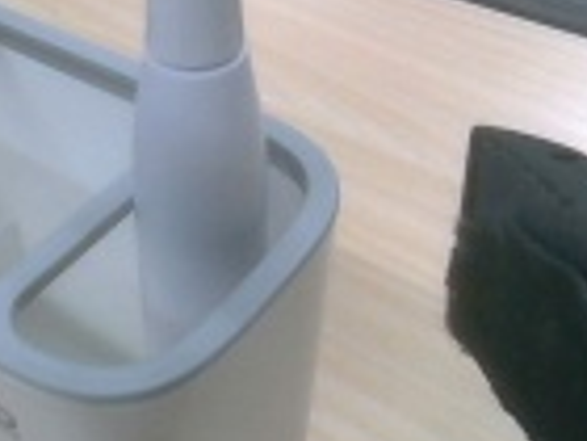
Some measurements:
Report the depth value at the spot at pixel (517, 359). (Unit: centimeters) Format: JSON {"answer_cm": 9.5}
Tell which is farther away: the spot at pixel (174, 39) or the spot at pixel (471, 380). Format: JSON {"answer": "spot at pixel (471, 380)"}
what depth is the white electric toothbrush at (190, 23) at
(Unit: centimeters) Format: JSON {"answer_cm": 13.5}
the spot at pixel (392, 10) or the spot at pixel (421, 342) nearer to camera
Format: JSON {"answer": "spot at pixel (421, 342)"}
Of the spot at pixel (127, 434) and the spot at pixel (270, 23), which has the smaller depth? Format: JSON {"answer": "spot at pixel (127, 434)"}
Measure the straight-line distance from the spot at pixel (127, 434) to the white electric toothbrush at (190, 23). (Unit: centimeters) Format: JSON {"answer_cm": 6.6}
